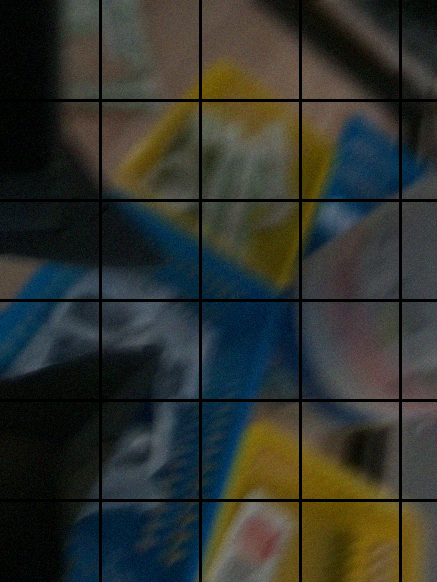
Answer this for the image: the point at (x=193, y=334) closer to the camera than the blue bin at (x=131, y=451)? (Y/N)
N
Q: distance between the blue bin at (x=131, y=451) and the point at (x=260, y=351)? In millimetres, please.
Roughly 76 mm.
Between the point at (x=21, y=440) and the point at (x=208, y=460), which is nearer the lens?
The point at (x=21, y=440).
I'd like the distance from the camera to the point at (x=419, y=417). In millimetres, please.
186 mm.
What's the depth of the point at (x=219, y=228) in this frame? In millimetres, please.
Depth: 262 mm.
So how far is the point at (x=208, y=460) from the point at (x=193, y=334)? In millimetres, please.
That's roughly 79 mm.
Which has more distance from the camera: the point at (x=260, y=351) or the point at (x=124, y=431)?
I think the point at (x=260, y=351).
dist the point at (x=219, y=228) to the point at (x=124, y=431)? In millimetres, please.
Best guess: 198 mm.
